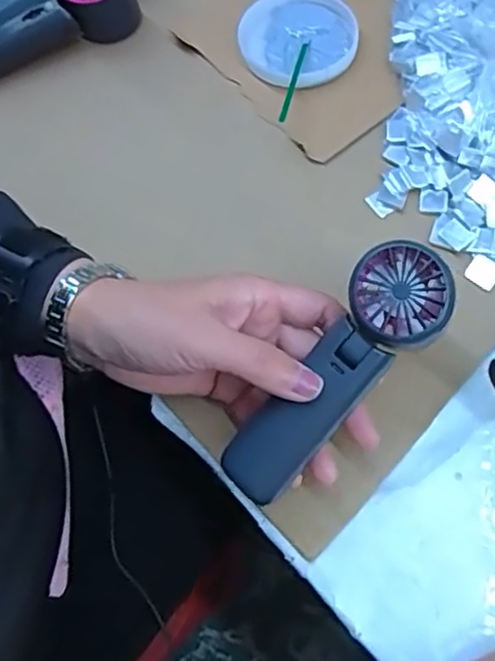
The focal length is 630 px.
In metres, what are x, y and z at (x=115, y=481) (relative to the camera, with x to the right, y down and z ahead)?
(-0.106, 0.119, 0.589)

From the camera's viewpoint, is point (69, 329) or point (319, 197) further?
point (319, 197)

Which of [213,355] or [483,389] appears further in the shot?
[483,389]

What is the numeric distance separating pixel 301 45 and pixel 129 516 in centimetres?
41.7

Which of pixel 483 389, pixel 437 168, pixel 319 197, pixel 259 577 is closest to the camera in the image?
pixel 483 389

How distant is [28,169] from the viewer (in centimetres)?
55.1

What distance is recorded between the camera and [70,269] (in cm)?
36.5

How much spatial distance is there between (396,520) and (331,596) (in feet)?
0.173

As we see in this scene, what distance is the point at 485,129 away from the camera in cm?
42.7

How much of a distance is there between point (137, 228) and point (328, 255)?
6.65 inches

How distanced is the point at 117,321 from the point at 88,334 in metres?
0.020

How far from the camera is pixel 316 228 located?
1.670 ft

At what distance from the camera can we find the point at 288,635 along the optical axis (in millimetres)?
1055

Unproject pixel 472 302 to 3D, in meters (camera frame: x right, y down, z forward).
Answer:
(0.152, -0.019, 0.415)

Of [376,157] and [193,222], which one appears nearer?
[376,157]

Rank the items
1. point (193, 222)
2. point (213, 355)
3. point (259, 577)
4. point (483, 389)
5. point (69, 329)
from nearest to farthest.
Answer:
point (213, 355)
point (69, 329)
point (483, 389)
point (193, 222)
point (259, 577)

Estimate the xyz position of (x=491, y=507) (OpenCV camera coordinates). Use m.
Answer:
(0.143, 0.100, 0.379)

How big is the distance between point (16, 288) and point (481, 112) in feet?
1.082

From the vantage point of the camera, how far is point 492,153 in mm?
427

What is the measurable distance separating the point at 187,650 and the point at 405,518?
2.571ft

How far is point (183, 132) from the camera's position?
508mm

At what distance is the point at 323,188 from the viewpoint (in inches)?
19.18

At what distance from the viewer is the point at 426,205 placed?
0.445 metres
